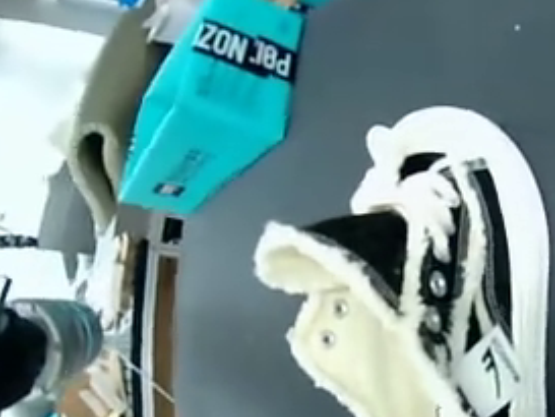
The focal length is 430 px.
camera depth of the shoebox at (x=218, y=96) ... 0.50 m
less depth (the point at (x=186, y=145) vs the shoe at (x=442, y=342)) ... The shoe at (x=442, y=342)
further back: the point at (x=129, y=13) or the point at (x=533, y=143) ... The point at (x=129, y=13)
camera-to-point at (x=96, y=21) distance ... 3.48 m
